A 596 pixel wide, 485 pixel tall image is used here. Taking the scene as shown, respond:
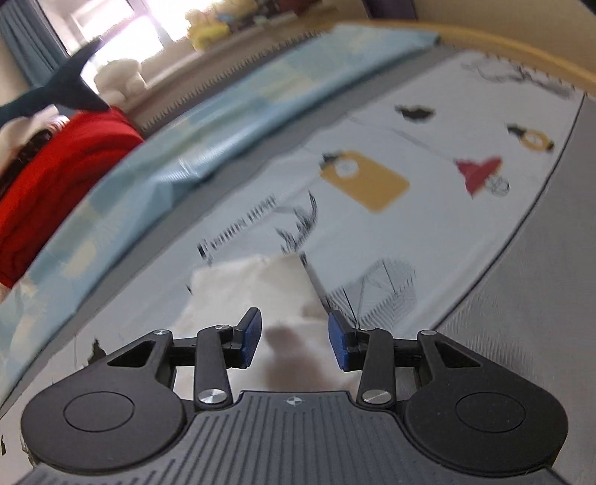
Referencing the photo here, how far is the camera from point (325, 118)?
17.33 inches

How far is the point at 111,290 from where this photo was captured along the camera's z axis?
0.388 meters

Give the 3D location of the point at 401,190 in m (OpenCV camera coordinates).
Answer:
(0.116, -0.066, 0.288)

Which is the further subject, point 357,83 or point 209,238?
point 357,83

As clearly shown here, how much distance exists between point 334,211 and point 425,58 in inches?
20.40

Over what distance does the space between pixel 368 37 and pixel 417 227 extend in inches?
26.16

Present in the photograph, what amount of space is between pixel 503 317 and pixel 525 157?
0.718ft

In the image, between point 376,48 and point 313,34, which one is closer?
point 376,48

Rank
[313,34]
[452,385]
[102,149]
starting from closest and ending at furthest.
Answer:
[452,385]
[102,149]
[313,34]

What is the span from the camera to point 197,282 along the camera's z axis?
0.312 m

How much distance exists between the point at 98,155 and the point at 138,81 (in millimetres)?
618

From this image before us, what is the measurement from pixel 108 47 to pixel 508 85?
81.91 inches

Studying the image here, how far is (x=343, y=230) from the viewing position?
0.286 metres

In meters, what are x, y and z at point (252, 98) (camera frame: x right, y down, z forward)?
(-0.099, -0.346, 0.564)

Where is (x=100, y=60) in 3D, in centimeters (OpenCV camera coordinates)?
(-128.0, -124.1, 115.4)

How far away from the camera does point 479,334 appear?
0.576ft

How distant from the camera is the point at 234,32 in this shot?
34.77 inches

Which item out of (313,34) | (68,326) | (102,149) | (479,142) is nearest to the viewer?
(479,142)

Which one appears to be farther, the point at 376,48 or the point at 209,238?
the point at 376,48

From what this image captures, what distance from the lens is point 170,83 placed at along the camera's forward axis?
862 millimetres

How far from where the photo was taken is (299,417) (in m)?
0.052

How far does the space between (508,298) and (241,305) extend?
23.5 cm

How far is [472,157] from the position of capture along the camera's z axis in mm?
277
